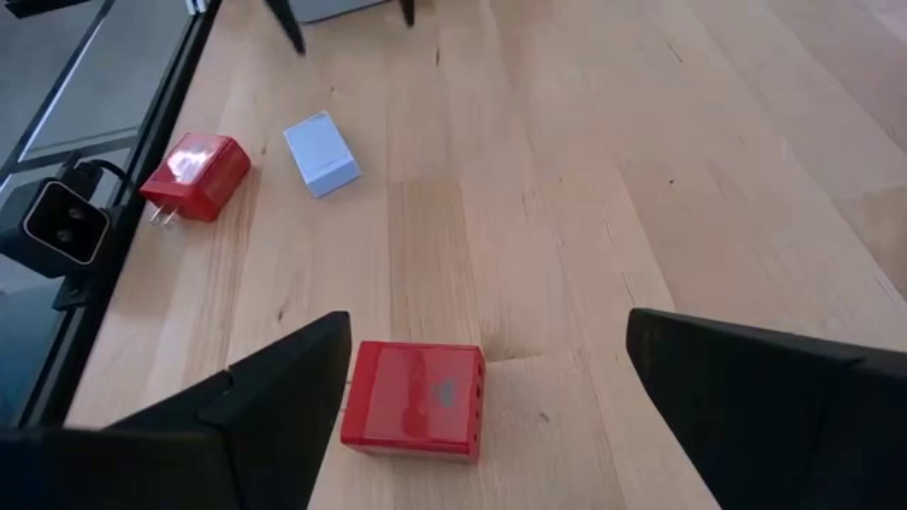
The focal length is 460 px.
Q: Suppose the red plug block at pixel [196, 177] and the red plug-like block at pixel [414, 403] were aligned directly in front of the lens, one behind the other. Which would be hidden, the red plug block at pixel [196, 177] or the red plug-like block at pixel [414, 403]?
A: The red plug block.
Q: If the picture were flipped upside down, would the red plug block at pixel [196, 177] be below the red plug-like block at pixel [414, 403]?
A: Yes.
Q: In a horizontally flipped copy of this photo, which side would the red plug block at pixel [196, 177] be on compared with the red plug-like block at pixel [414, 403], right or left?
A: Right.
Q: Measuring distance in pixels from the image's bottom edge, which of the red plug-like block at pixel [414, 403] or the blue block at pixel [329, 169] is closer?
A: The red plug-like block.
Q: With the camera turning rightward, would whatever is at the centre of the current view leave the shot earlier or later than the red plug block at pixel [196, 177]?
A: Later.
